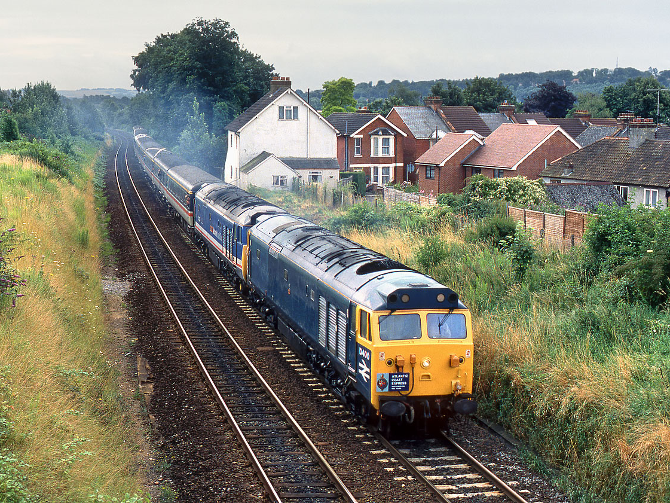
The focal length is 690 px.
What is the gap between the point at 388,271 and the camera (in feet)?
39.6

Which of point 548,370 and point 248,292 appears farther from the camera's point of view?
point 248,292

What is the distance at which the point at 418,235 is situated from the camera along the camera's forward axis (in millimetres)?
22298

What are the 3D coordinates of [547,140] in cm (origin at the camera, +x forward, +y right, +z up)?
(4298, 1313, 686)

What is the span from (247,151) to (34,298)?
34.7 m

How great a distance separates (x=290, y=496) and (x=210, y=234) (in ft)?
58.6

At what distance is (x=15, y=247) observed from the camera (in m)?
16.1

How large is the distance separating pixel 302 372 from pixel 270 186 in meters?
30.7

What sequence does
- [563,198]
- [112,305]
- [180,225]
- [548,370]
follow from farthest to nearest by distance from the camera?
[180,225] > [563,198] > [112,305] > [548,370]

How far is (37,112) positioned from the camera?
5576 cm

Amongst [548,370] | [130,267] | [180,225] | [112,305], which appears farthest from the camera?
[180,225]

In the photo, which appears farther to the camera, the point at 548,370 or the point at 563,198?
the point at 563,198

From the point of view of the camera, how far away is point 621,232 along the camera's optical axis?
15.1 meters

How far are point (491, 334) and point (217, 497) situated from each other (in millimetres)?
6401

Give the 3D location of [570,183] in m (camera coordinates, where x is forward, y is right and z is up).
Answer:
(32.53, 10.99, 3.15)

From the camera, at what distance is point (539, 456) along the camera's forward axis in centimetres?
1079

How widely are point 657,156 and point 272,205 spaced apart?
20481 mm

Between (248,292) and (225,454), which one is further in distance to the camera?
(248,292)

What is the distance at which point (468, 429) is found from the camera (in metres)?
11.9

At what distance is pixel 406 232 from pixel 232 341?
8.37 meters

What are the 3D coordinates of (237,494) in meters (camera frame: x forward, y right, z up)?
(9.55, -1.35, -3.35)

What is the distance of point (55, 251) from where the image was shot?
752 inches

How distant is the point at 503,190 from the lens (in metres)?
30.5
